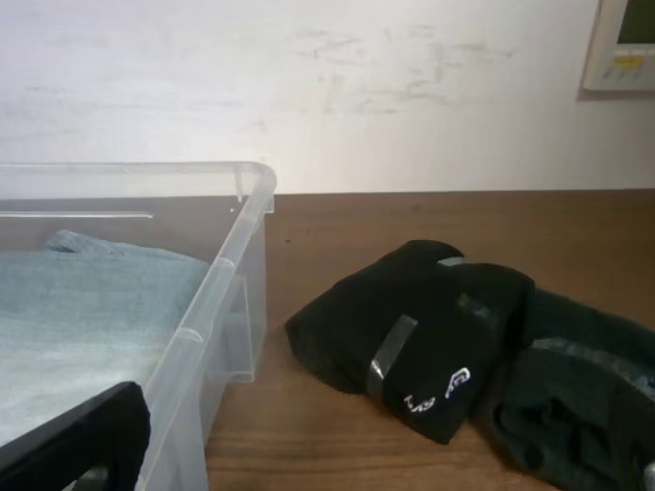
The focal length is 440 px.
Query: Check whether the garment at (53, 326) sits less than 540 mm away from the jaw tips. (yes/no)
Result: Yes
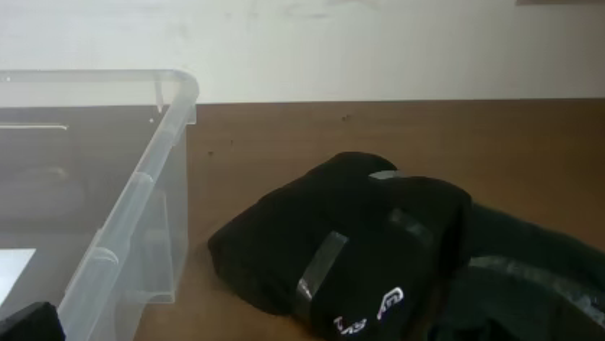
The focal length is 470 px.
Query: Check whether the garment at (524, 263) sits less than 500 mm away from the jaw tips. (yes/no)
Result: Yes
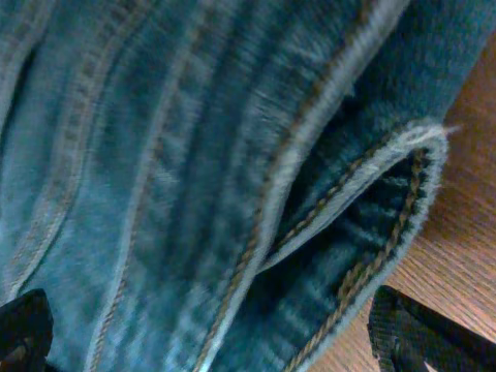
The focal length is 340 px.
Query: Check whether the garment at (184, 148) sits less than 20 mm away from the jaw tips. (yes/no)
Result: No
